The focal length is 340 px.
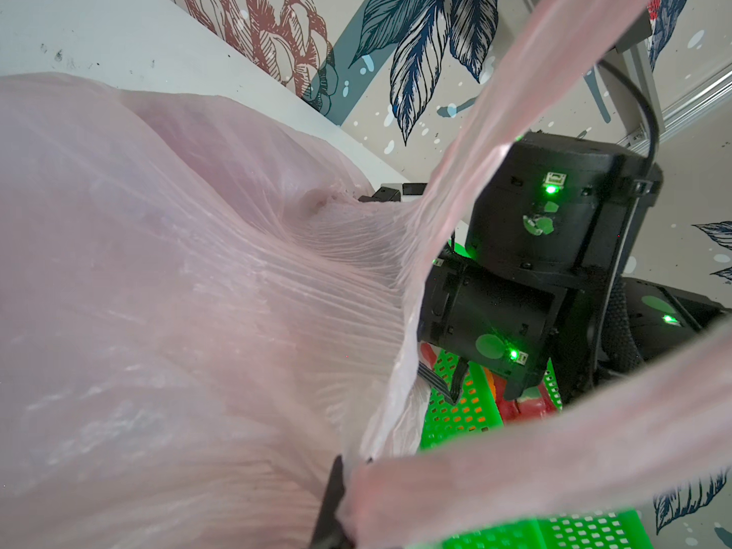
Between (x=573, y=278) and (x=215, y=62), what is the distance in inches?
18.38

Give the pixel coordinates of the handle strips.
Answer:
(603, 453)

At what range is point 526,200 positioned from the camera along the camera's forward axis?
152 millimetres

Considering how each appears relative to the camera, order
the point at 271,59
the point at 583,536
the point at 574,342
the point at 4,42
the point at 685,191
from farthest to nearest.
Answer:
the point at 685,191 > the point at 271,59 > the point at 583,536 > the point at 4,42 > the point at 574,342

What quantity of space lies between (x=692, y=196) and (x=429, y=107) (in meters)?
0.57

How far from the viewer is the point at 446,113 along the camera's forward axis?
0.68 m

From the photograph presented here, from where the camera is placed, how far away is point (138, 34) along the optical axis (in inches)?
13.78

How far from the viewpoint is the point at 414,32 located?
0.55 m

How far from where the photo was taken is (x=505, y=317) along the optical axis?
188 mm

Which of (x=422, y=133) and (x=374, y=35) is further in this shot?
(x=422, y=133)

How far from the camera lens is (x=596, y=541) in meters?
0.40

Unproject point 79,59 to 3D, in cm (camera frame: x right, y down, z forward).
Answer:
(-24.4, -17.1, 27.9)

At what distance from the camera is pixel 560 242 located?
6.21 inches

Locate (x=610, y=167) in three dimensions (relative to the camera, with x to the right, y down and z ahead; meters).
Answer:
(0.099, -0.041, 0.144)

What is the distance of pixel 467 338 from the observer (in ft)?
0.64

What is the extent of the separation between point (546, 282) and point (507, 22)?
57.9cm

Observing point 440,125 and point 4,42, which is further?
point 440,125

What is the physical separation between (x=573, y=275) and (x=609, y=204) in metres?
0.03
